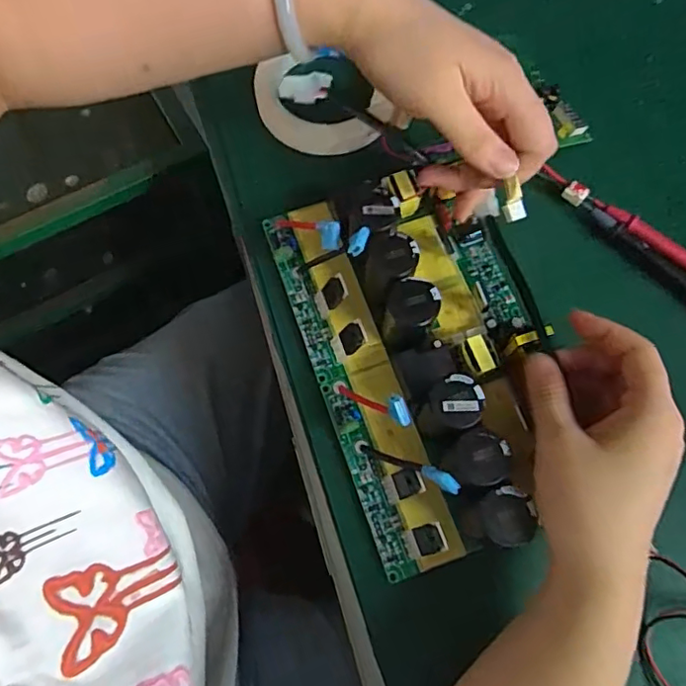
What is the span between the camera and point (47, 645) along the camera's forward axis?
23.2 cm

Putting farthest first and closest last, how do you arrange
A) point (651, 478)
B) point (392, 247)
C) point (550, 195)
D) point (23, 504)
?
1. point (550, 195)
2. point (392, 247)
3. point (651, 478)
4. point (23, 504)

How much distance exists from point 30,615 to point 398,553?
18.3 centimetres

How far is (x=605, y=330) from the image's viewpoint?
1.007ft

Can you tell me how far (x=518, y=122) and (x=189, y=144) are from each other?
361 mm

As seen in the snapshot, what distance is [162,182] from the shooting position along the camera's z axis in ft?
2.165

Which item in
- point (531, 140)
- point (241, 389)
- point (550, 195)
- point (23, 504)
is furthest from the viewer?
point (241, 389)

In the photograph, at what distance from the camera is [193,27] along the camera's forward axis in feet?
0.908

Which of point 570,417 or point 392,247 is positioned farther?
point 392,247

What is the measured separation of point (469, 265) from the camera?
0.375 metres

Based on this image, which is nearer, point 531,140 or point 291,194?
point 531,140

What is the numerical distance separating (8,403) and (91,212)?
35.4cm

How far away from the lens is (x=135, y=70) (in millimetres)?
291

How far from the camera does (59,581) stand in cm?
24.0

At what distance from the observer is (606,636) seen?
238 millimetres

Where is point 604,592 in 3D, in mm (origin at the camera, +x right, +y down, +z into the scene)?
(113, 108, 244)

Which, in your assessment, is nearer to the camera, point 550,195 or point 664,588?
point 664,588

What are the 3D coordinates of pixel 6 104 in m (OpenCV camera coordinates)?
(-0.181, -0.128, 0.303)

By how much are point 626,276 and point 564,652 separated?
0.826 ft

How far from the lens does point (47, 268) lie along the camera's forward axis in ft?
2.143

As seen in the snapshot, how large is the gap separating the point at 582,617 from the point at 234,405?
0.375m

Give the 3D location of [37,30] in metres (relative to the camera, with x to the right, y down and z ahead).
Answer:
(-0.147, -0.150, 0.270)

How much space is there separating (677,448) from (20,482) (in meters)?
0.288
